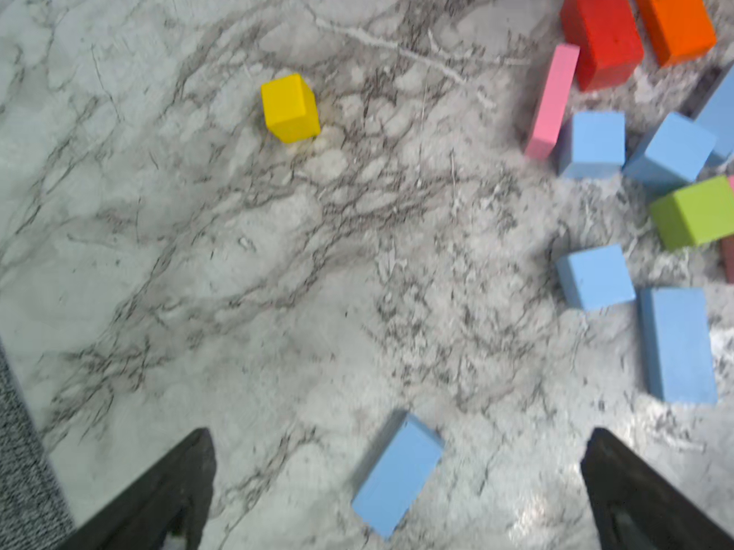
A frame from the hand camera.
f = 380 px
The lateral move that lines the hand up with the red block at column 594, row 14 is 0.123 m right.
Moving straight along its axis, the tool tip reaches the level of the red block at column 594, row 14 after 0.198 m.
To line the gripper up with the small blue block at column 393, row 484, it should move 0.001 m right and 0.134 m down.
Projected onto the approach axis, the distance from the fingertips to the yellow cube at column 289, row 105 comes to 0.197 m.
To be level with the small blue block at column 393, row 484, the gripper must still advance 0.071 m.
In the plane perpendicular to the gripper's axis, the tool must move to align with the yellow cube at column 289, row 105 by 0.069 m left and 0.046 m up.
From the hand camera's perspective, the red block at column 594, row 14 is offset from the gripper centerline by 0.096 m up.
